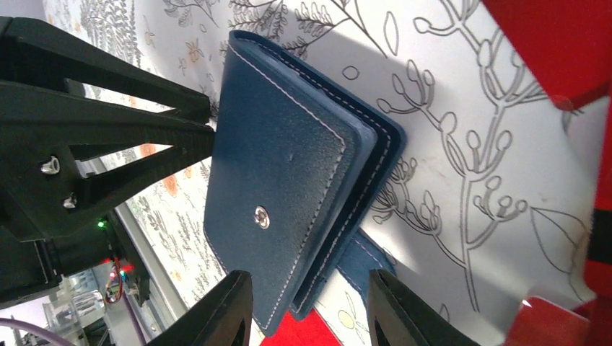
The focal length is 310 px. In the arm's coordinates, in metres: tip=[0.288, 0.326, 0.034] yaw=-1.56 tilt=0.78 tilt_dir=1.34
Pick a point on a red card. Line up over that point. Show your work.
Red card: at (556, 43)
Where the gripper would land: (360, 256)
Gap right in the image ≈ 0.046 m
Gap up in the image ≈ 0.067 m
Image right, in the arm's axes = (cos(yaw), sin(yaw)) = (cos(-1.56), sin(-1.56)) = (0.011, -1.000)
Image up, in the arm's axes = (-sin(yaw), cos(yaw)) = (1.000, 0.011)
Move = gap right * image right + gap up * image up = 0.046 * (0.011, -1.000) + 0.067 * (1.000, 0.011) = (0.068, -0.045) m
New position = tip + move = (0.288, 0.326) + (0.068, -0.045) = (0.356, 0.281) m
Length of the move = sqrt(0.068^2 + (-0.045)^2) = 0.082 m
Lined up to begin with (within 0.02 m)? 0.082 >= 0.02, so no
